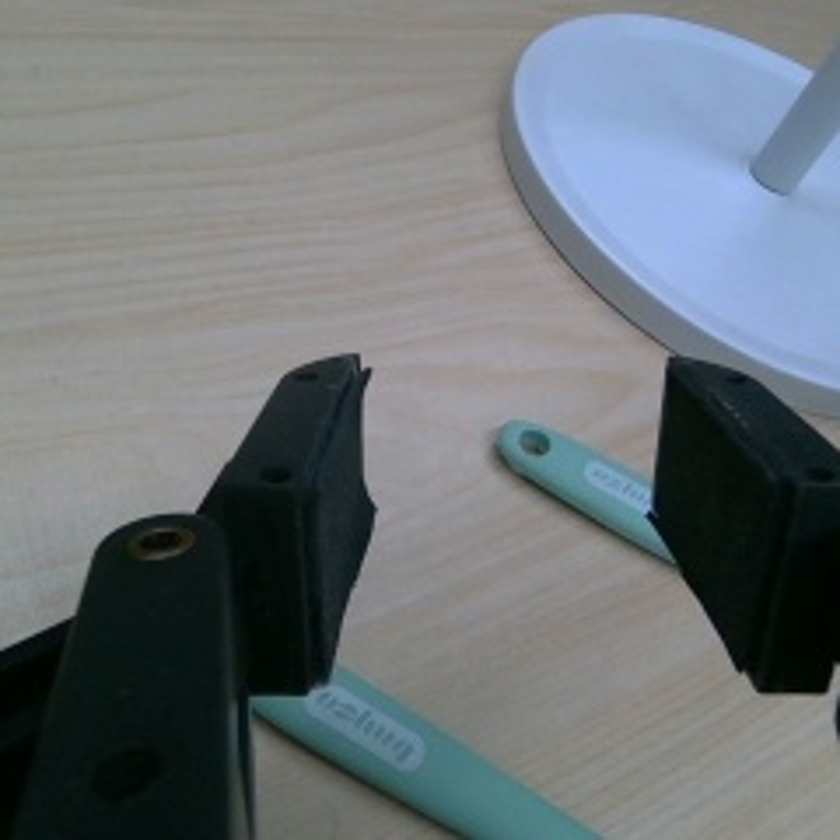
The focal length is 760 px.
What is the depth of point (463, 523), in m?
0.179
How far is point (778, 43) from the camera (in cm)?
39.1
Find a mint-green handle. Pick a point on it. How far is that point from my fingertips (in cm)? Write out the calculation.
Where the fingertips would meet: at (533, 434), depth ≈ 11.2 cm
Mint-green handle: at (582, 477), depth ≈ 18.6 cm
Ahead = object depth - fingertip depth = 18.6 - 11.2 = 7.4 cm
Right of the fingertips ≈ 1.9 cm
Down from the fingertips ≈ 1.2 cm
Total distance = √(ahead² + right² + down²) = √(7.4² + 1.9² + 1.2²) = 7.7 cm
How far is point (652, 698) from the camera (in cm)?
16.8
